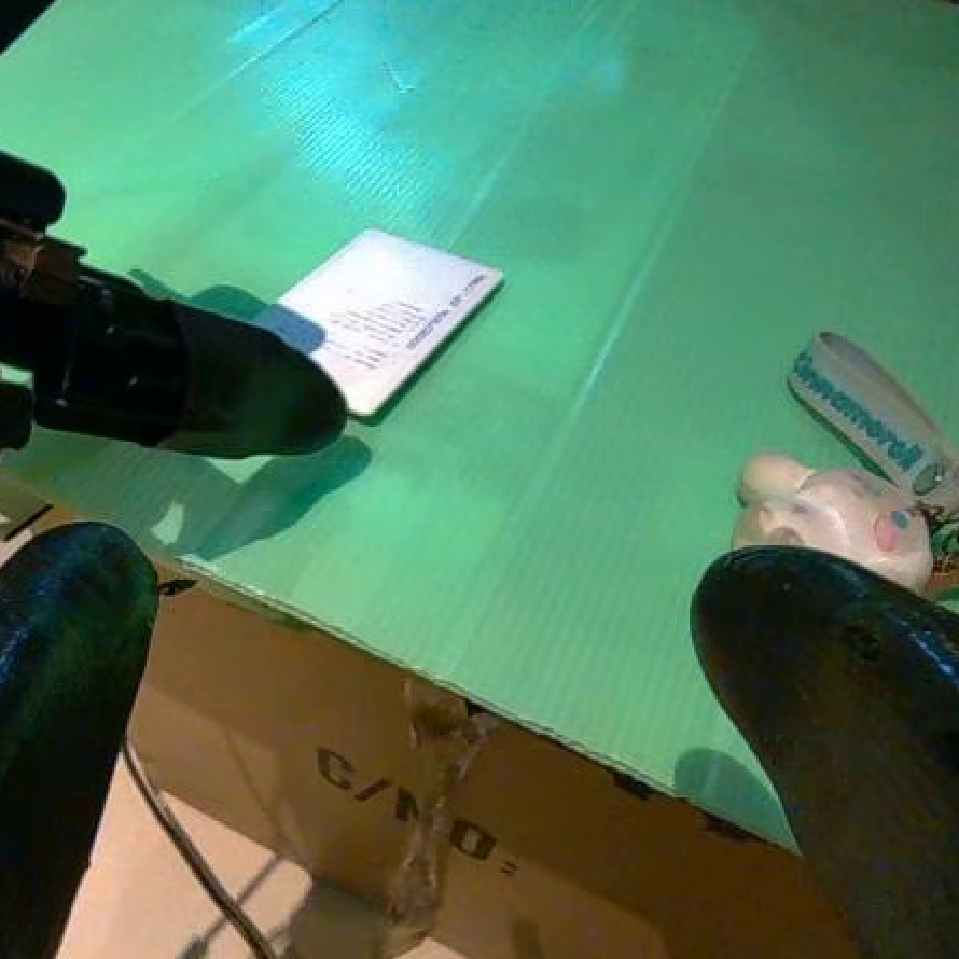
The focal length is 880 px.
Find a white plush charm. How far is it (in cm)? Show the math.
Pixel: (854, 516)
Endpoints: (741, 496), (930, 540)
Apparent size = √((930 − 741)² + (540 − 496)²) = 194 px
Real size ≈ 4.1 cm
Depth = focal length × real size ÷ apparent size = 880 × 4.1 ÷ 194 = 18.6 cm
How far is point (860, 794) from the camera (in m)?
0.078
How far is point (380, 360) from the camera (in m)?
0.238
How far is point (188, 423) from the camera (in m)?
0.190
